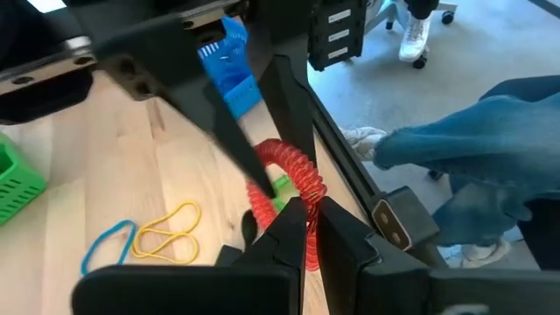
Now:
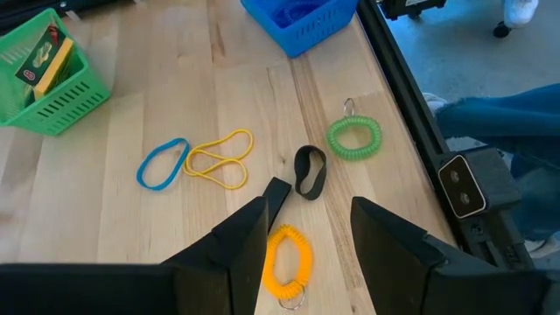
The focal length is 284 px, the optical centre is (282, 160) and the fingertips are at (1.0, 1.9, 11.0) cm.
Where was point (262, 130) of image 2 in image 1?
[207, 199]
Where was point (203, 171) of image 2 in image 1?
[152, 250]
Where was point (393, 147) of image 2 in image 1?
[333, 196]
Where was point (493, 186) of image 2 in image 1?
[414, 224]
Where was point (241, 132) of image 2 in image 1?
[187, 204]
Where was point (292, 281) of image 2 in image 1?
out of view
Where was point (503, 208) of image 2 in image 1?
[427, 242]
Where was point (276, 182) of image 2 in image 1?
[226, 249]
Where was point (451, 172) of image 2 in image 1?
[381, 214]
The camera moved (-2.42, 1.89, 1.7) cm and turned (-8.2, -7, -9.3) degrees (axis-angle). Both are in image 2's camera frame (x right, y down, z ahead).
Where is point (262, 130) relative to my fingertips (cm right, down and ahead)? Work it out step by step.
Same point in image 1: (207, 199)
Lens distortion: small
Without the rotation = (207, 199) rotated by (8.2, 7, 9.3) degrees = (242, 148)
Disparity in x = 242 − 262 = -20 px
Pixels from centre = 242 − 282 = -40 px
Depth = (focal length × move right − pixels from centre × move ahead) ÷ disparity = (284 × (-2.42) − (-40) × 1.7) ÷ (-20) = (-687.28 − (-68)) ÷ (-20) = -619.28 ÷ (-20) = 31.0 cm
Right of the camera = (x − centre x) × depth ÷ focal length = (262 − 282) × 31.0 ÷ 284 = -2.2 cm
Down from the camera = (y − centre y) × depth ÷ focal length = (130 − 160) × 31.0 ÷ 284 = -3.3 cm
From the fingertips = (right, down, depth) − fingertips = (-2.2, -3.3, 31.0) − (1.0, 1.9, 11.0) = (-3.2, -5.2, 20.0) cm
Is that point where the fingertips would close? no
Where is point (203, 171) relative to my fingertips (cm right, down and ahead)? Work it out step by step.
Same point in image 1: (152, 250)
Lens distortion: small
Without the rotation = (152, 250) rotated by (8.2, 7, 9.3) degrees = (186, 186)
Disparity in x = 186 − 203 = -17 px
Pixels from centre = 186 − 282 = -96 px
Depth = (focal length × move right − pixels from centre × move ahead) ÷ disparity = (284 × (-2.42) − (-96) × 1.7) ÷ (-17) = (-687.28 − (-163.2)) ÷ (-17) = -524.08 ÷ (-17) = 30.8 cm
Right of the camera = (x − centre x) × depth ÷ focal length = (203 − 282) × 30.8 ÷ 284 = -8.6 cm
Down from the camera = (y − centre y) × depth ÷ focal length = (171 − 160) × 30.8 ÷ 284 = 1.2 cm
From the fingertips = (right, down, depth) − fingertips = (-8.6, 1.2, 30.8) − (1.0, 1.9, 11.0) = (-9.6, -0.7, 19.8) cm
Is that point where the fingertips would close? no
